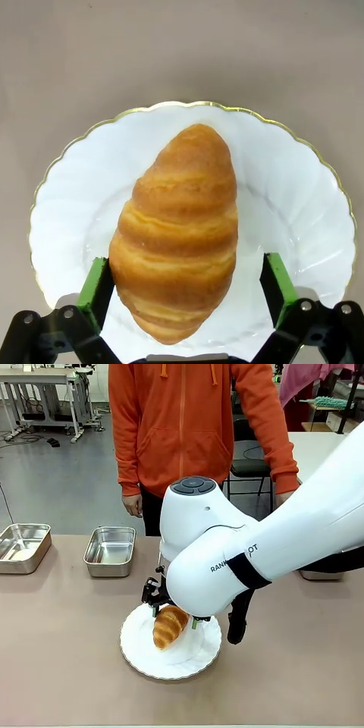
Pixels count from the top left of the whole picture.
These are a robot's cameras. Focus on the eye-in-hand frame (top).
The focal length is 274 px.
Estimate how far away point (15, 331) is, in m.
0.080
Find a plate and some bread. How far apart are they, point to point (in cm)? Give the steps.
Plate: at (295, 204), depth ~ 14.3 cm
Bread: at (178, 228), depth ~ 11.9 cm
Offset in the image plane ~ 6.6 cm
Depth offset = 14.3 - 11.9 = 2.4 cm
Total distance = sqrt(offset in the image plane**2 + depth offset**2) = sqrt(6.6**2 + 2.4**2) = 7.0 cm
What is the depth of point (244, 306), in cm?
17.3
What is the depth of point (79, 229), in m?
0.165
